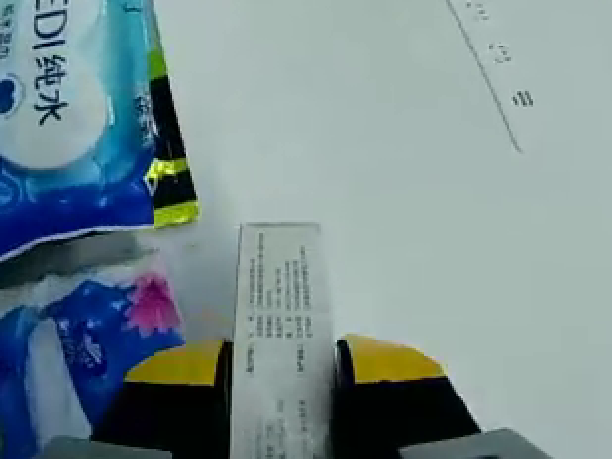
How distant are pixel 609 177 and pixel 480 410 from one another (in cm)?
25.7

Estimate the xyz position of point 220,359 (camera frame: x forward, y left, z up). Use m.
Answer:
(0.100, 0.021, -0.033)

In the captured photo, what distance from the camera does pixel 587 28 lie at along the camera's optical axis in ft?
1.227

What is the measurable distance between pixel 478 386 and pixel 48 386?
233 mm

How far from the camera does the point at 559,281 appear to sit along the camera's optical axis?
0.906ft

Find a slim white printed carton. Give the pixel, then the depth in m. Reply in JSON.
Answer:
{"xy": [286, 414], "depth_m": 0.093}

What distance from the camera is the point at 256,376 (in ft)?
0.317

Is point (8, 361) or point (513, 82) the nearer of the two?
point (8, 361)

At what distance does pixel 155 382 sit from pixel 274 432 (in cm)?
2.9

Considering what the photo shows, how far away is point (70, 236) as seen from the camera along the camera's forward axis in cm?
13.8

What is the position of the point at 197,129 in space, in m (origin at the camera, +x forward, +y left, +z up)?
(0.206, 0.056, 0.051)

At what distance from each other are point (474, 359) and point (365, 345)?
16.8 centimetres

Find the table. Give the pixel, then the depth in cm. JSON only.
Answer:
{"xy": [440, 206], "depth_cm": 24.8}

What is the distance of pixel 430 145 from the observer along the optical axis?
0.253 m

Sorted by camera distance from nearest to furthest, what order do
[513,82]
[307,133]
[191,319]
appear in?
[191,319] → [307,133] → [513,82]

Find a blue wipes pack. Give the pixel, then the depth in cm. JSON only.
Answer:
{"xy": [40, 97], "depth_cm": 14.7}

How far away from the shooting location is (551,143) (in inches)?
11.77

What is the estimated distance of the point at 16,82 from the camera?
0.471 ft

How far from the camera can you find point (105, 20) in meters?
0.161

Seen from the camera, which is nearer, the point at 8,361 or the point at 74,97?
the point at 8,361
